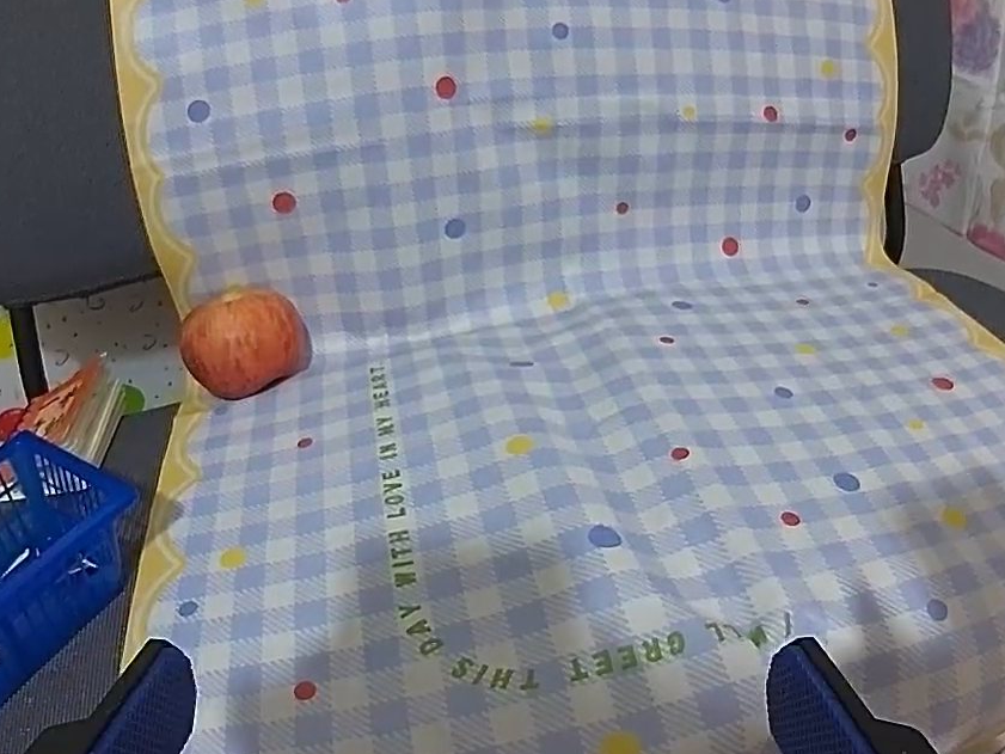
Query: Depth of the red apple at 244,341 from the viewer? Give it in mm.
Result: 440 millimeters.
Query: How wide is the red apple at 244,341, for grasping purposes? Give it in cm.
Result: 8.0 centimeters.
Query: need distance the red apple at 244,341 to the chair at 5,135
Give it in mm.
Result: 224 millimeters.
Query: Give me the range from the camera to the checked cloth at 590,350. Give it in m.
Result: 0.459 meters.
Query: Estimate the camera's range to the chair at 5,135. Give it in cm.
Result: 38.2 centimeters.
